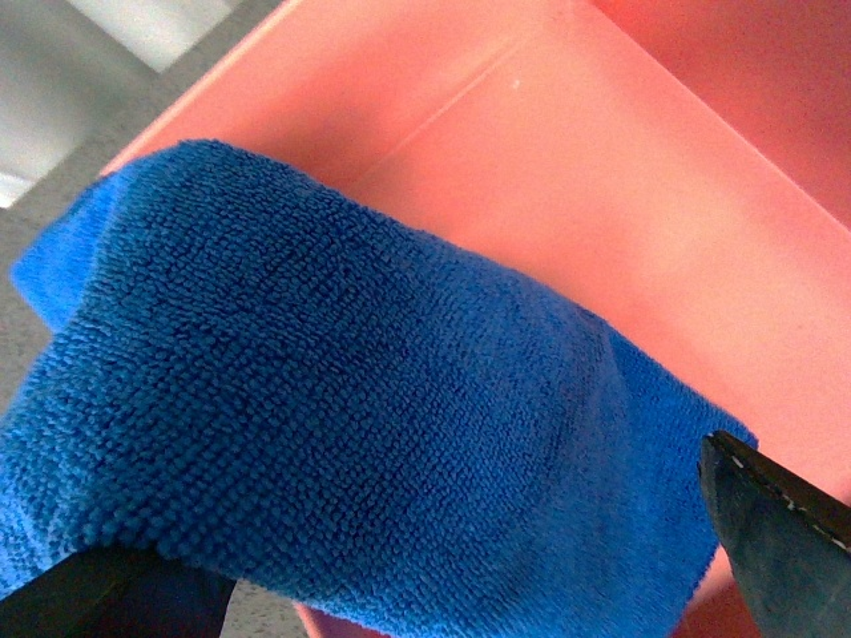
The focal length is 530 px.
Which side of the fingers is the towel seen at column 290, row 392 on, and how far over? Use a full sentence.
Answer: The arm's lateral step to align the jaws with the towel seen at column 290, row 392 is 3 cm to the left.
